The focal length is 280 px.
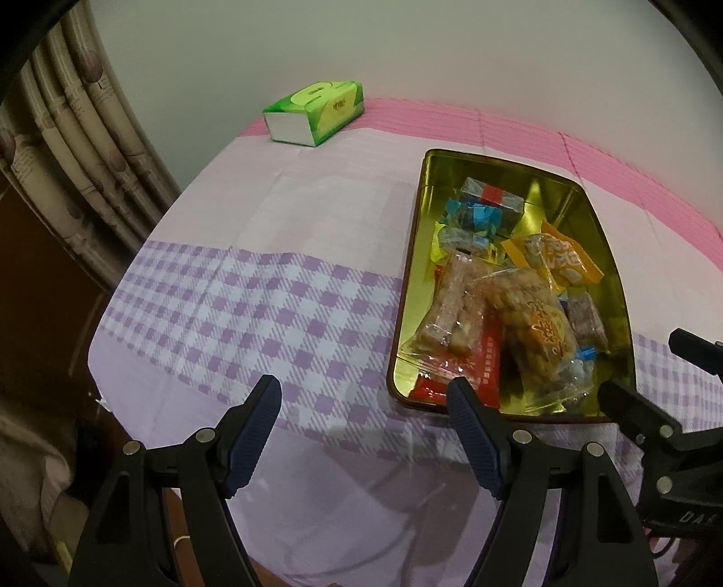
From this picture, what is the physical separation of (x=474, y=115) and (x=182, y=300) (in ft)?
1.611

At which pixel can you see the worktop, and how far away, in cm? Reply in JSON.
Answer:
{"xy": [225, 294], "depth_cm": 22.7}

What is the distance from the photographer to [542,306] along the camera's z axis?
142 millimetres

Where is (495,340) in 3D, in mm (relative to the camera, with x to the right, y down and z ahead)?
(85, 22, 164)

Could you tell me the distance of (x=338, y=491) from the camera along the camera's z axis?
0.484 feet

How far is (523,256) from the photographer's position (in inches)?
7.40

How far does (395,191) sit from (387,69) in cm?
30.0

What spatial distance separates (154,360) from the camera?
0.202 meters

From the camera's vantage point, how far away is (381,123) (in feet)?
1.144

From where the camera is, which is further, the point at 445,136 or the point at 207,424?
the point at 445,136

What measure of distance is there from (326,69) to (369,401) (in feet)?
1.758

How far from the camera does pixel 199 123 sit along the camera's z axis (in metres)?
0.514

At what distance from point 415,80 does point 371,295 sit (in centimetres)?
41.3

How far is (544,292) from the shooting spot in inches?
5.87

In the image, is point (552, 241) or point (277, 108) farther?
point (277, 108)

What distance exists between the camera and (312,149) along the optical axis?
1.077 feet

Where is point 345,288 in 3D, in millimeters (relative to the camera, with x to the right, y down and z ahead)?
(-13, -13, 217)

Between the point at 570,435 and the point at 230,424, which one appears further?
the point at 570,435
